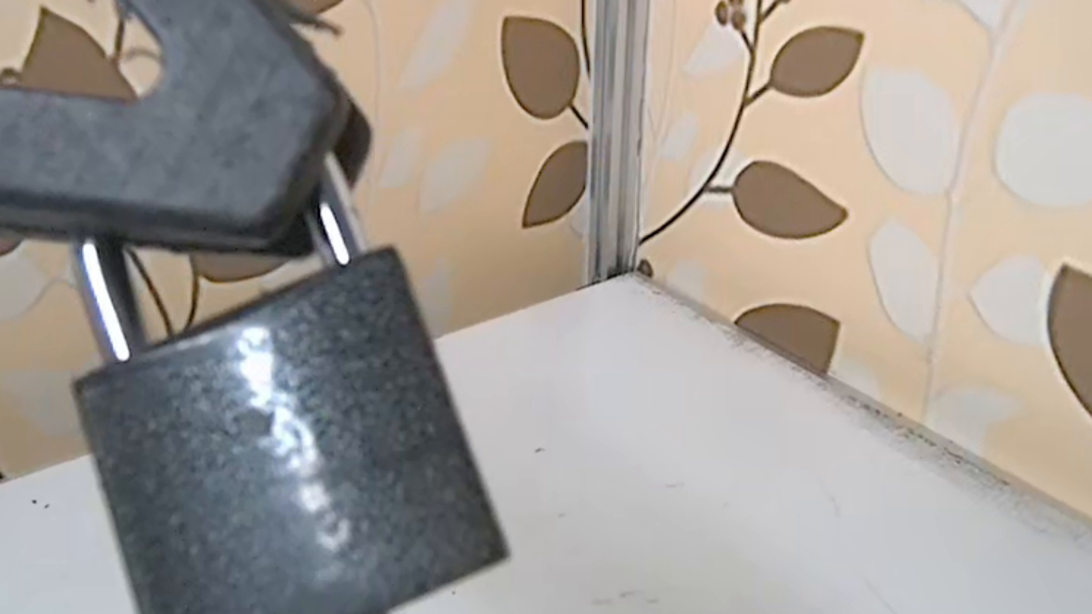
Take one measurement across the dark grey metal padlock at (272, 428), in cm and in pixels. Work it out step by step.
Physical size ≈ 3.1 cm
Edge pixels: (98, 483), (443, 375)
Size in pixels = √((443 - 98)² + (483 - 375)²) = 362 px
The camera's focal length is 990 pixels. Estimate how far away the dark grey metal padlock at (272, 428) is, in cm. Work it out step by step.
Depth = focal length × physical size / size in pixels = 990 × 3.1 / 362 = 8.5 cm
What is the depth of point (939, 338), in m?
0.660
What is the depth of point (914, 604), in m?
0.520
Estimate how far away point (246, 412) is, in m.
0.083
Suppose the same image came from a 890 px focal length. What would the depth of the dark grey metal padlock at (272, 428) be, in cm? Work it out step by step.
Depth = focal length × physical size / size in pixels = 890 × 3.1 / 362 = 7.6 cm
